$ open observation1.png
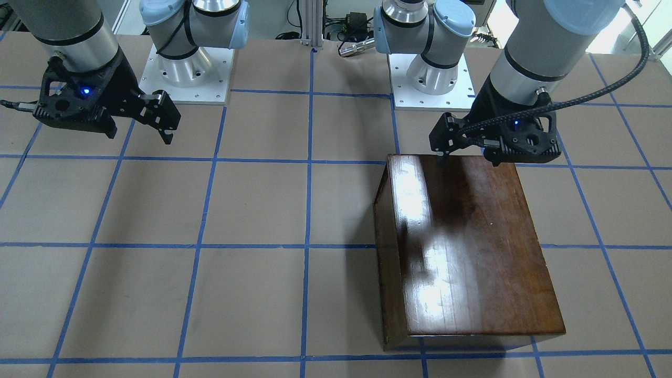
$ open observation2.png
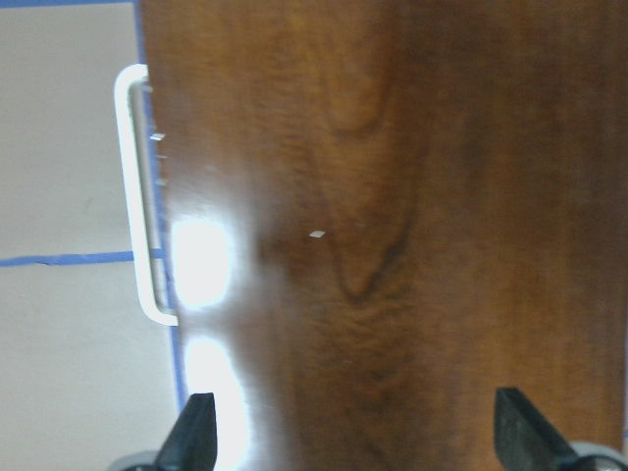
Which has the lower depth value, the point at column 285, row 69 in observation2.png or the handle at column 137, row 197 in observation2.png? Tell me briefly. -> The point at column 285, row 69 in observation2.png is closer to the camera.
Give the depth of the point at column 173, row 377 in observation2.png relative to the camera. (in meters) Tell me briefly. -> I'd estimate 0.492 m.
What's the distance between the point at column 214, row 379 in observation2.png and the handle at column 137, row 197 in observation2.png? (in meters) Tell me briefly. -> Roughly 0.260 m in a straight line.
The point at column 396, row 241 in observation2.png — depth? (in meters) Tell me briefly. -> 0.249 m from the camera.
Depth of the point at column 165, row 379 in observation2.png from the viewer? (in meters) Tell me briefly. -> About 0.492 m from the camera.
